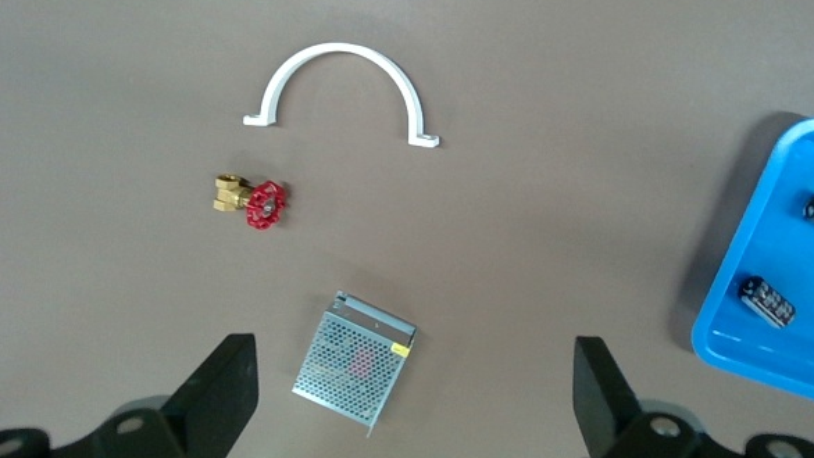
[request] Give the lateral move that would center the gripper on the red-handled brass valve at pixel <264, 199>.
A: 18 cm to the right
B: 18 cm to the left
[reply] B
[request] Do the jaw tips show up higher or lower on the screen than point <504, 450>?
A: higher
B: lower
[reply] A
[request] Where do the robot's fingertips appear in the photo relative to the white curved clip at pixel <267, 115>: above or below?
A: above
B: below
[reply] B
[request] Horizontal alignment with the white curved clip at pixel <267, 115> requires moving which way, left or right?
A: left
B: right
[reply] A
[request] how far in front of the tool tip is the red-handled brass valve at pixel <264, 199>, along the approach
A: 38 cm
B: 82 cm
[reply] A
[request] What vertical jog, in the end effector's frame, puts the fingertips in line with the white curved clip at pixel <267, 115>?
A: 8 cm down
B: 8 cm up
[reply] B
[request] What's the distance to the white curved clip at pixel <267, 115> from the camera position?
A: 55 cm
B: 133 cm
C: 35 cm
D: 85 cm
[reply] A
